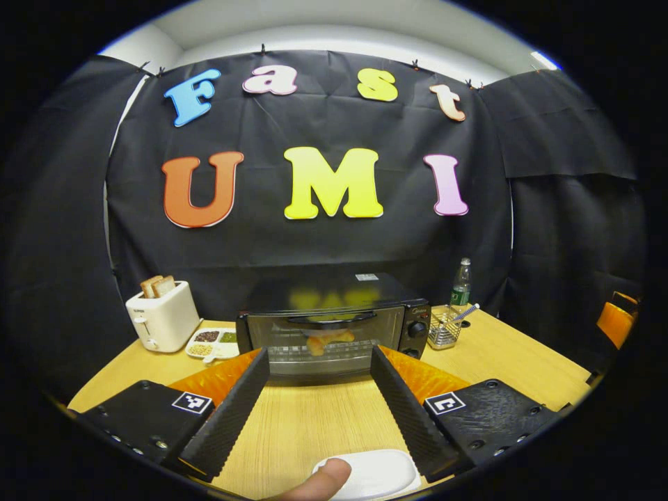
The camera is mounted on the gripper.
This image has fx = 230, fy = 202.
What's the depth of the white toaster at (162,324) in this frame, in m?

about 0.350 meters

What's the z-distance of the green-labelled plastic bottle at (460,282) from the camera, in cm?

about 55.9 centimeters

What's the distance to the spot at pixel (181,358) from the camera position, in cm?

about 36.1 centimeters

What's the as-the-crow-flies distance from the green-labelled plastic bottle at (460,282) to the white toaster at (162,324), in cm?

about 76.9 centimeters

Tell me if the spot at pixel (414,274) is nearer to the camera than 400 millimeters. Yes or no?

no

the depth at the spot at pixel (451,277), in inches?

about 30.6 inches

